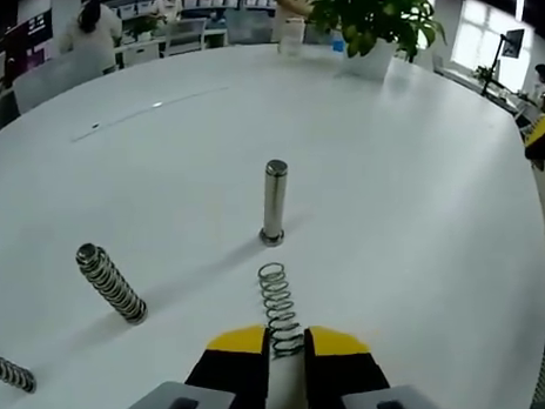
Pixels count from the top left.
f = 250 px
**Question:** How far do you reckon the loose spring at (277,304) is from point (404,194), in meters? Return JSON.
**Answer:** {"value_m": 0.160}

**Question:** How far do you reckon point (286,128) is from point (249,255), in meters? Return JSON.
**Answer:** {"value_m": 0.188}

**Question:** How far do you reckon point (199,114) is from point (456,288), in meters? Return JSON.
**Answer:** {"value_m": 0.356}

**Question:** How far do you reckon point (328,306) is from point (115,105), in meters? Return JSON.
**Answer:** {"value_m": 0.490}

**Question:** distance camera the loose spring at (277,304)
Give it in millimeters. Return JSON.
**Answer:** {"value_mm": 132}

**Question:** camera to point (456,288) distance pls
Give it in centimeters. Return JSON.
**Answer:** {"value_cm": 13.6}

